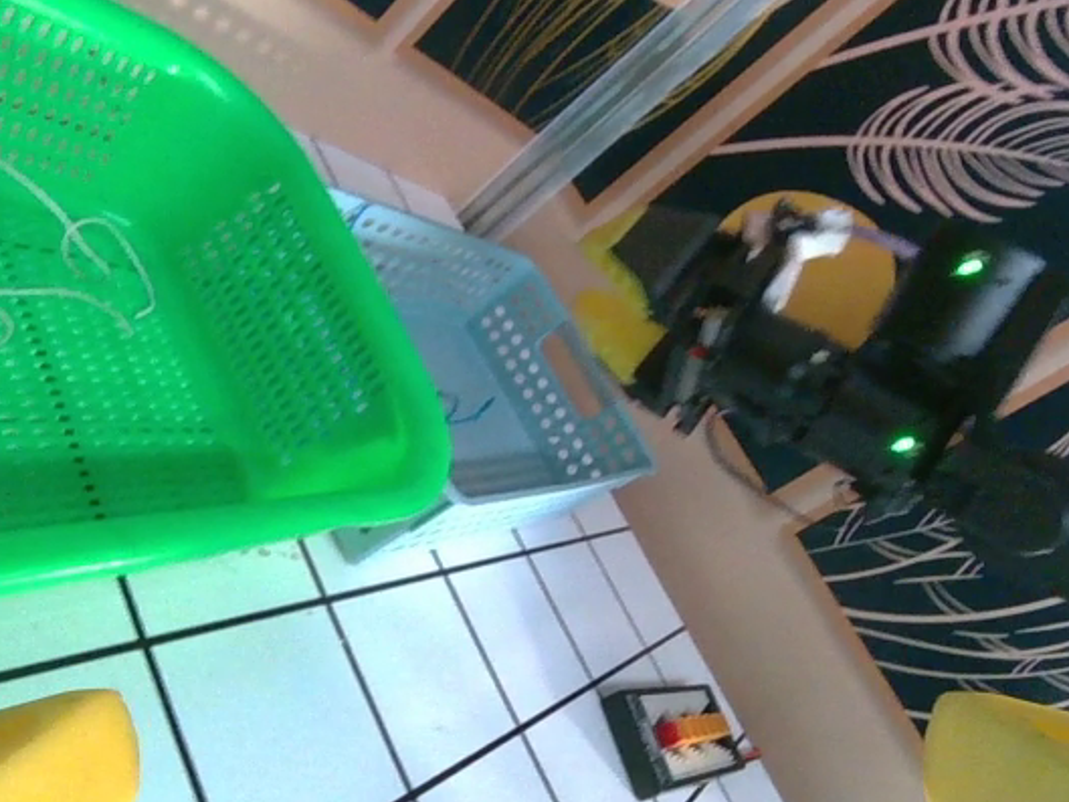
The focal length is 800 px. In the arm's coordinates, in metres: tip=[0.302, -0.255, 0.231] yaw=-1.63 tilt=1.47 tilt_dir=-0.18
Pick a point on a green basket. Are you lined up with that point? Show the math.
Green basket: at (265, 411)
Spot straight below the gripper: below the picture
Gap right in the picture ≈ 0.015 m
Gap up in the picture ≈ 0.277 m
Picture right, in the arm's axes = (cos(yaw), sin(yaw)) = (cos(-1.63), sin(-1.63)) = (-0.059, -0.998)
Picture up, in the arm's axes = (-sin(yaw), cos(yaw)) = (0.998, -0.059)
Move = gap right × picture right + gap up × picture up = 0.015 × (-0.059, -0.998) + 0.277 × (0.998, -0.059) = (0.276, -0.031) m
New position = tip + move = (0.302, -0.255) + (0.276, -0.031) = (0.578, -0.286) m
Distance to move = √(0.276² + (-0.031)²) = 0.278 m
Lined up (within 0.02 m)? 0.278 ≥ 0.02, so no
